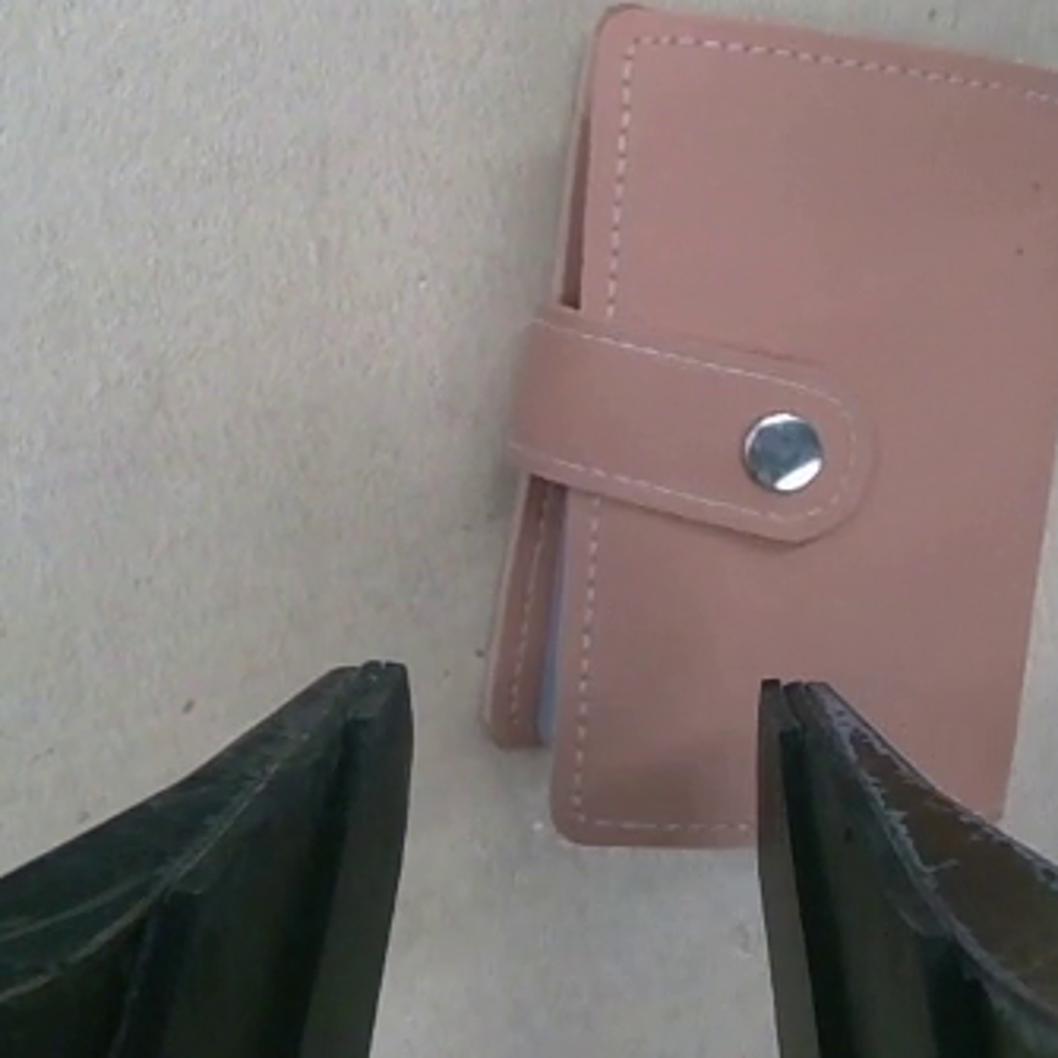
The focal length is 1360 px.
[request] What does the tan card holder measure lengthwise?
A: 5 cm
B: 10 cm
[reply] B
[request] i wonder if the tan card holder is wider than 20 cm
A: No
B: Yes
[reply] A
[request] Need depth of the tan card holder from the camera.
A: 36 cm
B: 4 cm
C: 8 cm
D: 17 cm
[reply] D
